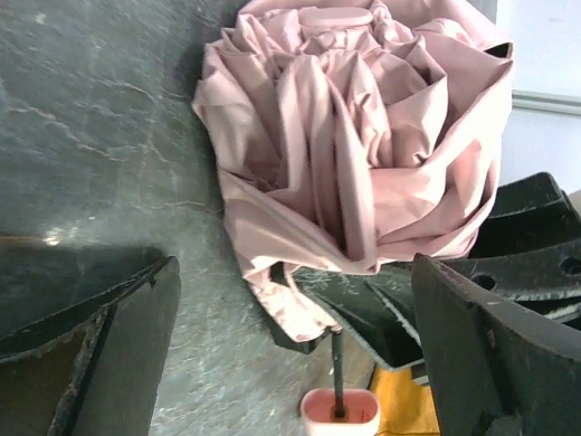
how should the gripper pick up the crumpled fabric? pinch a raised fold, lift slowly
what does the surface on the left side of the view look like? dark grey, mottled, slightly shiny
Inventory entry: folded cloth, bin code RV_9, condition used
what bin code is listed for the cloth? RV_9
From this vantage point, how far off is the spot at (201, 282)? About 6.7 inches.
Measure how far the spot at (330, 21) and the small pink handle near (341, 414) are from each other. Around 10.1 inches, point to point.
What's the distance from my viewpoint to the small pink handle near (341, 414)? Approximately 11.7 inches.
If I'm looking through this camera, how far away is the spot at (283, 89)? Looks like 4.7 inches.
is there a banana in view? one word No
